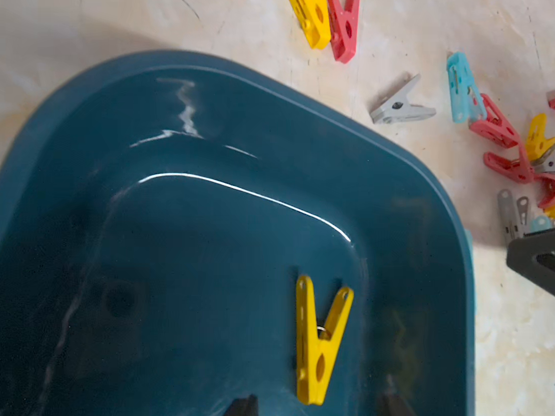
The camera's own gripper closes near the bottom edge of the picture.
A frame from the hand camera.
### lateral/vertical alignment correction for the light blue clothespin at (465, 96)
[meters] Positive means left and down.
[-0.119, -0.051]

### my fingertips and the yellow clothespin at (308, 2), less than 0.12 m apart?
No

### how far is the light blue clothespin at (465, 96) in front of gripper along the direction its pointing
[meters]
0.219

